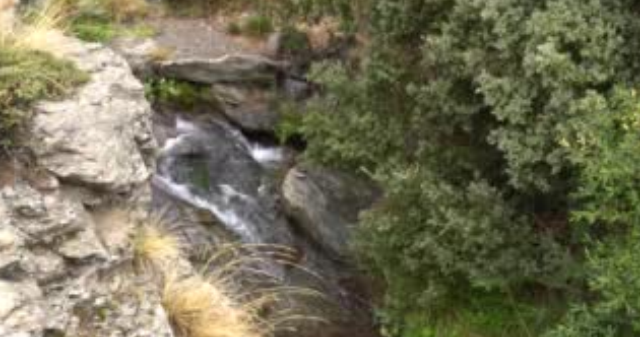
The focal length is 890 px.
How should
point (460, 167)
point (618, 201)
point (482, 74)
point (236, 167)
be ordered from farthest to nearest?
point (236, 167), point (460, 167), point (482, 74), point (618, 201)

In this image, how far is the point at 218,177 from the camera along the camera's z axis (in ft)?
33.6

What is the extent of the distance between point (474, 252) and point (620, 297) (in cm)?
213

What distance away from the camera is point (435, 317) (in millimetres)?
7755

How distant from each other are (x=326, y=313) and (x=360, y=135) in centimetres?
176

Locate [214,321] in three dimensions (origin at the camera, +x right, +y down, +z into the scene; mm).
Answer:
(-800, 1161, 6663)

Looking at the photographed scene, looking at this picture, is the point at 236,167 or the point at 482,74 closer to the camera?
the point at 482,74

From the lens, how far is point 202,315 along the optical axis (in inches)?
262

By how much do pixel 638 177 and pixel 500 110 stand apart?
4.04 ft

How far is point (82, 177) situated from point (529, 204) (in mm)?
3418

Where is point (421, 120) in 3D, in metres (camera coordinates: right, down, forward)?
(0.83, -0.39, 7.30)

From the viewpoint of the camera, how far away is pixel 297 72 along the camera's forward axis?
11083 millimetres

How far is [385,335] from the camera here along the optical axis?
26.3 feet

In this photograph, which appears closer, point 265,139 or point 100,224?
point 100,224

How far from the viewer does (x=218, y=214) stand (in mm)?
9714

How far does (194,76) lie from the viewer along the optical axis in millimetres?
11218

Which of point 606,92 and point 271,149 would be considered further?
point 271,149

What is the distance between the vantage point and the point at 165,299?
6.55 meters

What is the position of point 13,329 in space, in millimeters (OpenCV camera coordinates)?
(-1311, 690, 3747)

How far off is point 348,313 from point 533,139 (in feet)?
10.7

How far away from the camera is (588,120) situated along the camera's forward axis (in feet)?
17.7

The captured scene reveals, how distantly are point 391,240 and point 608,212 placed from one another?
8.73 ft

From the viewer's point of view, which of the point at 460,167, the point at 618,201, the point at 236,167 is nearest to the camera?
the point at 618,201
